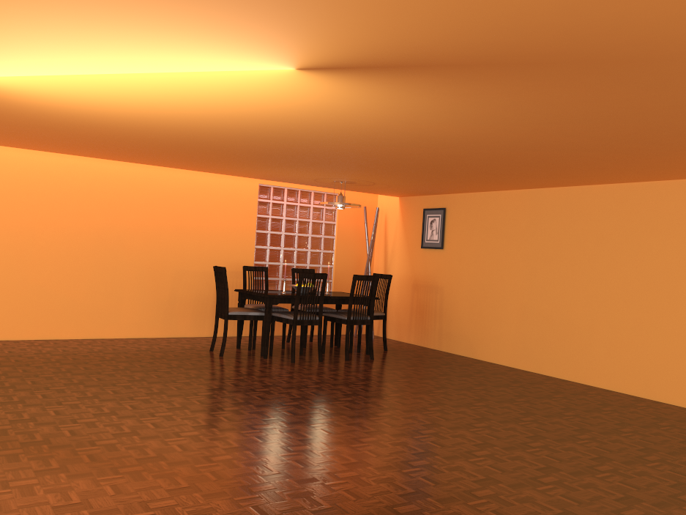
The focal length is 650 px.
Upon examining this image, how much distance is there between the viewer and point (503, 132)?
143 inches

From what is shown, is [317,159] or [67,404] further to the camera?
[317,159]

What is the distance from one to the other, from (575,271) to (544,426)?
2.11 m

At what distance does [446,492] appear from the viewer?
2.76m

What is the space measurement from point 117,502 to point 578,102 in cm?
252

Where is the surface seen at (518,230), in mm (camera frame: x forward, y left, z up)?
(6290, -1696, 262)

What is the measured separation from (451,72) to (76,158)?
4713 mm

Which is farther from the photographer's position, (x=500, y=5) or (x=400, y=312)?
(x=400, y=312)

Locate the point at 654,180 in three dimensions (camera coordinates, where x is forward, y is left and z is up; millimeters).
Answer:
(5136, -2452, 605)

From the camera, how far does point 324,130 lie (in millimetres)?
3875

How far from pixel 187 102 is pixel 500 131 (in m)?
1.71

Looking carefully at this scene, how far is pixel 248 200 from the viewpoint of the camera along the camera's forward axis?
23.6ft

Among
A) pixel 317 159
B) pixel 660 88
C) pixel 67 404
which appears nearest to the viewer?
pixel 660 88

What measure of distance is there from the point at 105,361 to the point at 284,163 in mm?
2174

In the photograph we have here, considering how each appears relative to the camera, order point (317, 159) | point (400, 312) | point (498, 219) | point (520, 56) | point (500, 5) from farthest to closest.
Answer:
point (400, 312) → point (498, 219) → point (317, 159) → point (520, 56) → point (500, 5)

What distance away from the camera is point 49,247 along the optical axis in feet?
20.0

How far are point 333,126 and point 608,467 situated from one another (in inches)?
91.4

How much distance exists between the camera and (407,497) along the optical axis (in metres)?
2.67

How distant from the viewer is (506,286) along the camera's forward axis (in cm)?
639

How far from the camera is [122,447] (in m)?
3.07

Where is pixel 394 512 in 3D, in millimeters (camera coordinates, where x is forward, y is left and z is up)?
(2509, -197, -980)

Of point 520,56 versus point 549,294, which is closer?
point 520,56

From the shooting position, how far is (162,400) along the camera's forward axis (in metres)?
4.04
